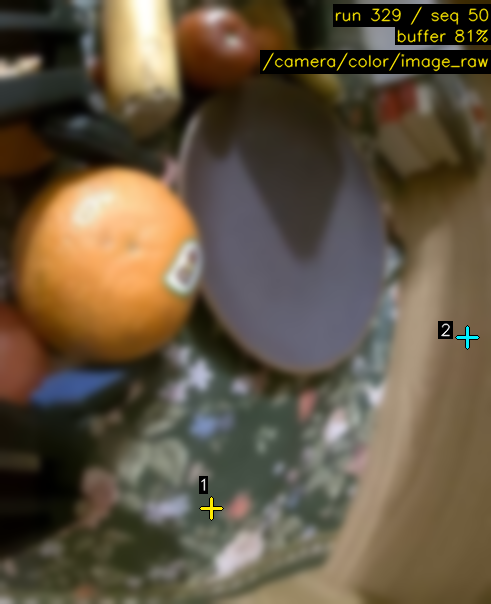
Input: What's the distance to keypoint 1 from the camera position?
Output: Roughly 15.8 cm.
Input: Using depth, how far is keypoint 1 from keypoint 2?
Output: Roughly 27.1 cm.
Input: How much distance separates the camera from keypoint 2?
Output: Roughly 24.2 cm.
